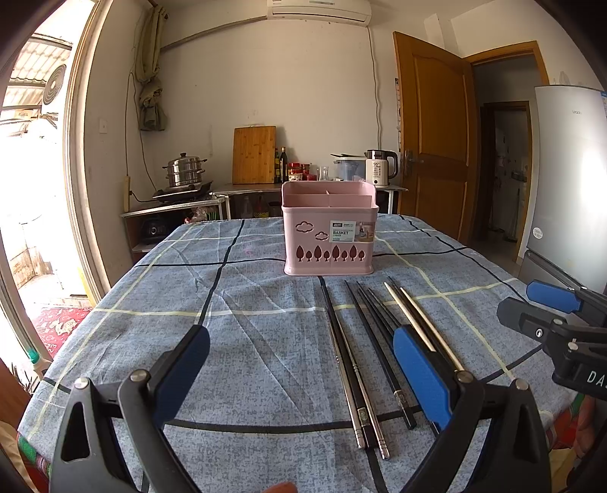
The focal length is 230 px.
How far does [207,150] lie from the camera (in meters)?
1.53

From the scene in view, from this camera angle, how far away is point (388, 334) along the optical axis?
23.7 centimetres

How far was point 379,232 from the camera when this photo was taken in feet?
1.86

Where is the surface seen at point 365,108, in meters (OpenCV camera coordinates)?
(0.511, -1.199, 1.504)

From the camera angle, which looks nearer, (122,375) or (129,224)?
(122,375)

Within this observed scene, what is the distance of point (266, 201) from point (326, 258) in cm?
137.0

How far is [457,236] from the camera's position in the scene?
1648mm

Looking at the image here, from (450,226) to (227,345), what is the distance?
1924 millimetres

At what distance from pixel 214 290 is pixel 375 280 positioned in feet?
0.80

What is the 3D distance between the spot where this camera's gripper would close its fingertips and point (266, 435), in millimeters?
98

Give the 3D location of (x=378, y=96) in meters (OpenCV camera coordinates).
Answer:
(0.634, -1.324, 1.465)

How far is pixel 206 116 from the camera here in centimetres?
142.0

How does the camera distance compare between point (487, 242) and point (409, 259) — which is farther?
point (487, 242)

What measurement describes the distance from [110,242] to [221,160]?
3.261ft

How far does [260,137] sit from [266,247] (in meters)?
1.36

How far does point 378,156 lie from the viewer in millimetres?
1264

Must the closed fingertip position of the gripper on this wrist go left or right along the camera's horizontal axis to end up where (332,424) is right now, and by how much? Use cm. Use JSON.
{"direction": "right", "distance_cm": 2.5}

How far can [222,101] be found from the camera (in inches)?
54.59

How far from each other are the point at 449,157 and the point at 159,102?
7.477 ft

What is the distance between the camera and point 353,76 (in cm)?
138.5

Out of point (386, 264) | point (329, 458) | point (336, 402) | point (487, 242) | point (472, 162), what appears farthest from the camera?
point (487, 242)

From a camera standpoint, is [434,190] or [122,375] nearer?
[122,375]

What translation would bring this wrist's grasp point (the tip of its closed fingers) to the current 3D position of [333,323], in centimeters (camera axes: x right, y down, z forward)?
(3.8, 3.6, 12.8)

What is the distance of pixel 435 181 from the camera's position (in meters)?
1.44

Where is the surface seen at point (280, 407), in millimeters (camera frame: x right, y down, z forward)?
(-15, 118, 161)

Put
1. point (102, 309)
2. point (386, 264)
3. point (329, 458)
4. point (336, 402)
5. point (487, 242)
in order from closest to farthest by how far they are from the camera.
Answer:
point (329, 458), point (336, 402), point (102, 309), point (386, 264), point (487, 242)

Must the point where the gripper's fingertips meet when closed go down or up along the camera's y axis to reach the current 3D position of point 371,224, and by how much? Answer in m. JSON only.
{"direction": "up", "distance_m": 0.090}
